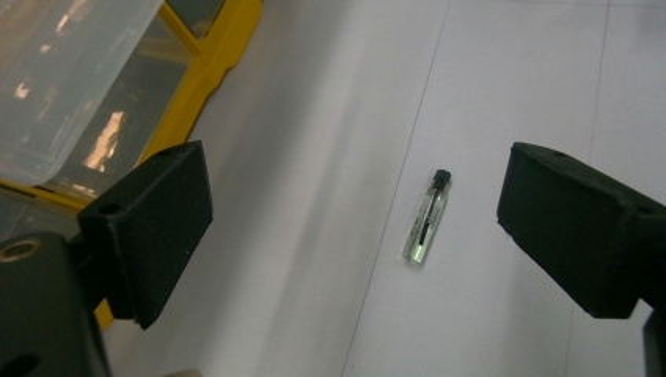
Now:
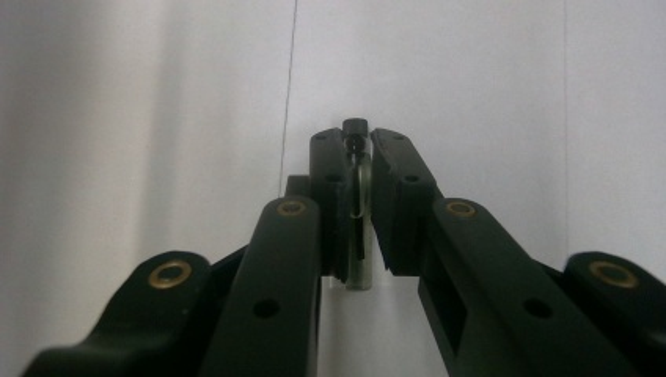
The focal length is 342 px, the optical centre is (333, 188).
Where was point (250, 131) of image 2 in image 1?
[383, 166]
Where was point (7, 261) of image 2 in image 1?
[243, 210]
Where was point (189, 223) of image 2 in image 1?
[339, 209]
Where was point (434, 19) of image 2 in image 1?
[505, 120]
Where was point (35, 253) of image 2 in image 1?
[257, 209]
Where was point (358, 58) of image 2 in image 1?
[453, 136]
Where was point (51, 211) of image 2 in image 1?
[269, 189]
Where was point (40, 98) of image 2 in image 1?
[277, 133]
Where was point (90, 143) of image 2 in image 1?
[296, 159]
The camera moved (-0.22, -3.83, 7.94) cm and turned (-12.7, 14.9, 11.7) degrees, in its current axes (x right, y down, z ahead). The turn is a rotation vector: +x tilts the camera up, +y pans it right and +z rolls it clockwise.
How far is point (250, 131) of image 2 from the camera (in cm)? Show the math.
Same point in image 1: (383, 166)
Lens distortion: small
With the camera's turn undone = (383, 166) rotated by (12.7, -14.9, -11.7) degrees = (280, 87)
Shift in y = 87 − 131 = -44 px
Pixels from centre = 87 − 188 = -101 px
Depth = (focal length × move down − pixels from centre × move ahead) ÷ shift = (342 × (-3.83) − (-101) × 7.94) ÷ (-44) = (-1309.86 − (-801.94)) ÷ (-44) = -507.92 ÷ (-44) = 11.5 cm
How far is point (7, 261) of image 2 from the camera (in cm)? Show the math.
Same point in image 1: (243, 210)
Lens distortion: small
With the camera's turn undone = (243, 210) rotated by (12.7, -14.9, -11.7) degrees = (137, 162)
Shift in x = 137 − 7 = 130 px
Pixels from centre = 137 − 333 = -196 px
Depth = (focal length × move right − pixels from centre × move ahead) ÷ shift = (342 × (-0.22) − (-196) × 7.94) ÷ 130 = (-75.24 − (-1556.24)) ÷ 130 = 1481 ÷ 130 = 11.4 cm
